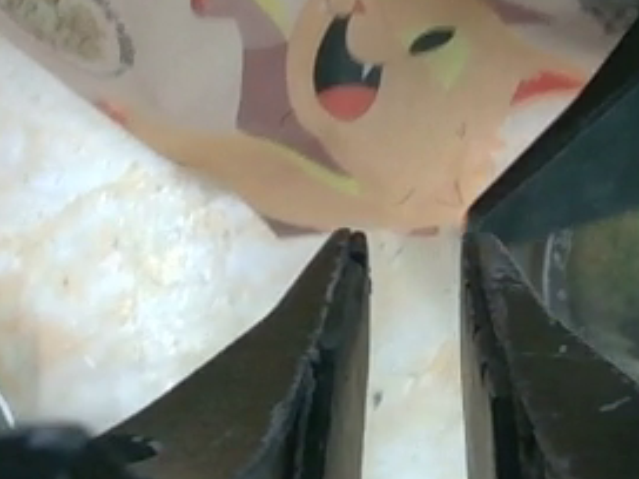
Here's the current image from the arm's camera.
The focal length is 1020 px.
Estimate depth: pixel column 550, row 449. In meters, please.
0.075
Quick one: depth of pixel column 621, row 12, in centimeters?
23.8
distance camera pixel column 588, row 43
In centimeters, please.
26.0
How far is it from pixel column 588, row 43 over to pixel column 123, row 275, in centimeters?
18.7
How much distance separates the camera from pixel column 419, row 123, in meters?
0.292
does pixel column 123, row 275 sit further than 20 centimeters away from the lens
Yes.
